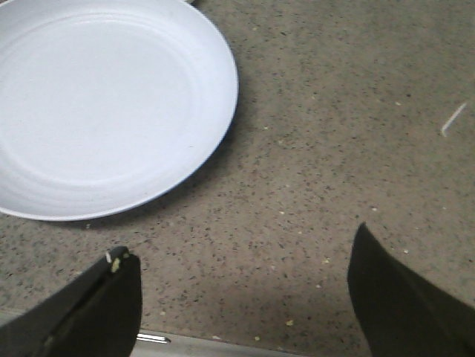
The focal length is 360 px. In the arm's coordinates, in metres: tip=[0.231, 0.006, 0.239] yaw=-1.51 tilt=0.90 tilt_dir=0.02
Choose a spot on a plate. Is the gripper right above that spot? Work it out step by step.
Plate: pixel (119, 88)
Where the gripper would land: (235, 328)
Error right in the image ~ -0.094 m
Error up in the image ~ 0.183 m
Image right, in the arm's axes = (cos(yaw), sin(yaw)) = (cos(-1.51), sin(-1.51)) = (0.061, -0.998)
Image up, in the arm's axes = (-sin(yaw), cos(yaw)) = (0.998, 0.061)
Move = error right * image right + error up * image up = -0.094 * (0.061, -0.998) + 0.183 * (0.998, 0.061) = (0.177, 0.105) m
New position = tip + move = (0.231, 0.006) + (0.177, 0.105) = (0.408, 0.111) m
Length of the move = sqrt(0.177**2 + 0.105**2) = 0.206 m
Lined up (within 0.02 m)? 0.206 >= 0.02, so no
